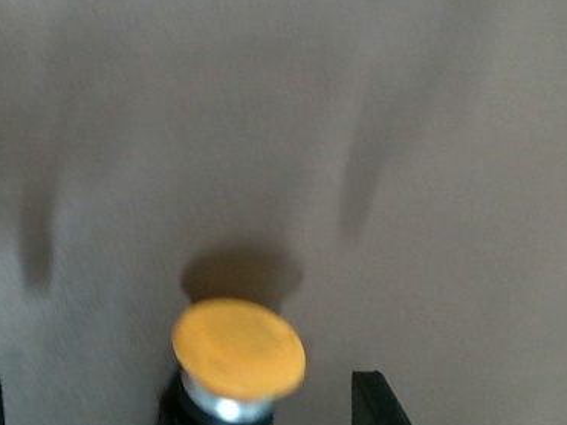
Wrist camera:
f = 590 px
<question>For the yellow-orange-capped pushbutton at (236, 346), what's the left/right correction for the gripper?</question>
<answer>For the yellow-orange-capped pushbutton at (236, 346): 0.6 inches right.</answer>
